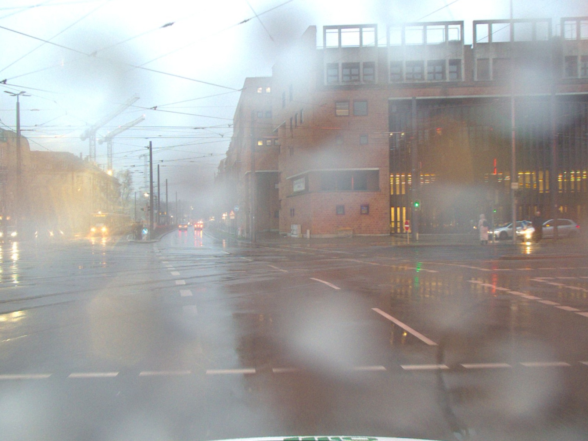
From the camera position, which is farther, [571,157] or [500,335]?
[571,157]

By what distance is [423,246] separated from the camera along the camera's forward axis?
111 ft

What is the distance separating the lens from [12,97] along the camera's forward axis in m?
24.5

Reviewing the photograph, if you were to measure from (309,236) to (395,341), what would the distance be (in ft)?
170

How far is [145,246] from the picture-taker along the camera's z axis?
1953 inches

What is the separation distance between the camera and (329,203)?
2324 inches

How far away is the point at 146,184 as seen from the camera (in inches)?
1954

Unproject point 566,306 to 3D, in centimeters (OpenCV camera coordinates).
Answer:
(499, 150, 1082)

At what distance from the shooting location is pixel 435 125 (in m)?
56.6

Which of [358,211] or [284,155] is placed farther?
[284,155]

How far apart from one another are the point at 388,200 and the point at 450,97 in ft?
37.2

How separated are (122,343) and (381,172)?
172 ft

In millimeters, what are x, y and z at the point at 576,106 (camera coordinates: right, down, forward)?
(26120, -10080, 54583)

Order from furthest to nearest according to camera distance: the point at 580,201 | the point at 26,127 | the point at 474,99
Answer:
the point at 474,99 > the point at 580,201 > the point at 26,127

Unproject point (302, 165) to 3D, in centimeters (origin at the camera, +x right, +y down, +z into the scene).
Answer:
(88, -561, 6321)

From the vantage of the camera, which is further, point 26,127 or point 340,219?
point 340,219

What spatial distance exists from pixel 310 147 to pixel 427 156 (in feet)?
37.6

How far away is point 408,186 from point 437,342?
169 feet

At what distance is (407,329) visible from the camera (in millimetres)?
8577

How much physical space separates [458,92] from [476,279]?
152 ft

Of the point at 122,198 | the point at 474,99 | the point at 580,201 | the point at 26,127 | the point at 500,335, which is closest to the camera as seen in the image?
the point at 500,335

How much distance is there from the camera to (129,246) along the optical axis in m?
49.3

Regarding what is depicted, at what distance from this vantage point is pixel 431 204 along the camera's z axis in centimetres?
5674
